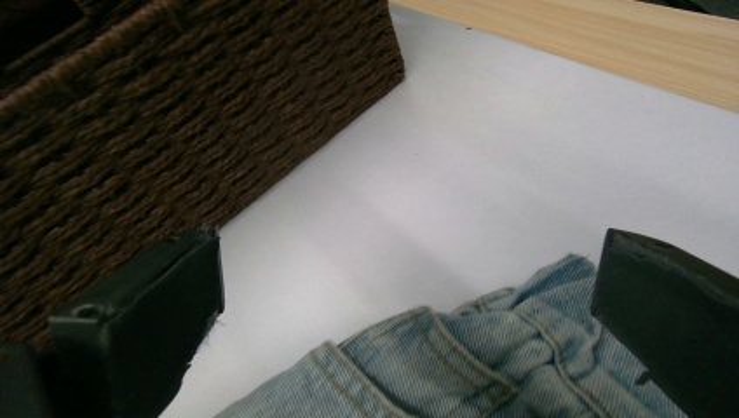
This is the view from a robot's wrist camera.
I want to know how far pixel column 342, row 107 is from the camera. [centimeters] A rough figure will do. 25 centimeters
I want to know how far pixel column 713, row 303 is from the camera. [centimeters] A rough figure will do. 6 centimeters
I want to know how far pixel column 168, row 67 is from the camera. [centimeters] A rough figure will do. 17 centimeters
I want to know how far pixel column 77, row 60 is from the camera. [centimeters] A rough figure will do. 15 centimeters
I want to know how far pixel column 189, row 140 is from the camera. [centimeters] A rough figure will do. 20 centimeters
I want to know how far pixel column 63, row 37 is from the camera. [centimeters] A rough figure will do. 34 centimeters
